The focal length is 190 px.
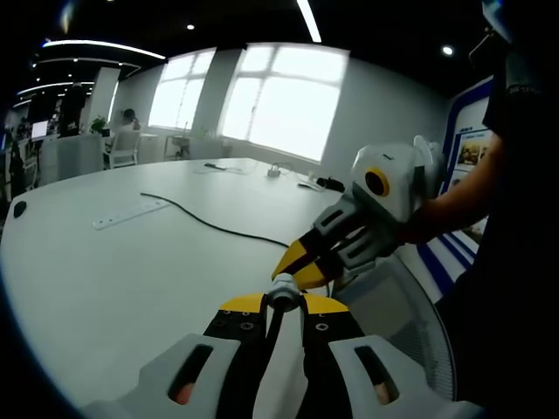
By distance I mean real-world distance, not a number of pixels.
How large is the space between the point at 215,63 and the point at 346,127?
9.579 ft

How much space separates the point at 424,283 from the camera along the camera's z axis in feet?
4.76

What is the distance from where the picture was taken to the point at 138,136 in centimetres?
203.1

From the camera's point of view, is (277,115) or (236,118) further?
(236,118)

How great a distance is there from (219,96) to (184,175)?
9.038 feet

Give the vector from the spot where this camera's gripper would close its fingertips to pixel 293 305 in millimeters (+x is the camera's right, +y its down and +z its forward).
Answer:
(4, 2, -6)

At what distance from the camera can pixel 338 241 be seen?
19.5cm

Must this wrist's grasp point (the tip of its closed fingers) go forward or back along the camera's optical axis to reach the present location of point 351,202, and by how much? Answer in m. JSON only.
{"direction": "forward", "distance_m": 0.080}

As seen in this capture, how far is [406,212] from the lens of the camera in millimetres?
133

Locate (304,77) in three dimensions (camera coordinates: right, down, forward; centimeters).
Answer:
(33.7, -207.6, 229.9)

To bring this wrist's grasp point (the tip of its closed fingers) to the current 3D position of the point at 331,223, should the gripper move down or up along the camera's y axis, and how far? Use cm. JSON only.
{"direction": "up", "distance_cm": 4.5}

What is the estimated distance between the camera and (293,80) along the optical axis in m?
2.38

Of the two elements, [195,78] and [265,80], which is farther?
[195,78]

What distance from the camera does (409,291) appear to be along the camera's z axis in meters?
0.23

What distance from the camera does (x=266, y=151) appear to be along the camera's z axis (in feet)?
9.16

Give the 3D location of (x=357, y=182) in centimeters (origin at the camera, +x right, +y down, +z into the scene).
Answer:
(7.6, -3.0, 17.6)

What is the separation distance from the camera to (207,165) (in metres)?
1.29

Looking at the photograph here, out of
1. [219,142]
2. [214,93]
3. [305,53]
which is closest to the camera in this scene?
[219,142]

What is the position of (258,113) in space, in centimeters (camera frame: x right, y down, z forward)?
(-38.7, -160.2, 272.1)

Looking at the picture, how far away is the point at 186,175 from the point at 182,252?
28.31 inches

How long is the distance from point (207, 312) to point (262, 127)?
2939 millimetres

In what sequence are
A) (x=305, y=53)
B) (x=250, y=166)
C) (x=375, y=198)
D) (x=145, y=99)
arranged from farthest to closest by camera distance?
(x=145, y=99) > (x=305, y=53) > (x=250, y=166) > (x=375, y=198)

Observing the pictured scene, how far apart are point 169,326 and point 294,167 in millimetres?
2644

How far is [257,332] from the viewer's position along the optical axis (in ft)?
0.23

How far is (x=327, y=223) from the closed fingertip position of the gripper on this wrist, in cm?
10.3

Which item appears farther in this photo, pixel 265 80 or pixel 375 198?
pixel 265 80

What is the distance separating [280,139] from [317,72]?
1.25 m
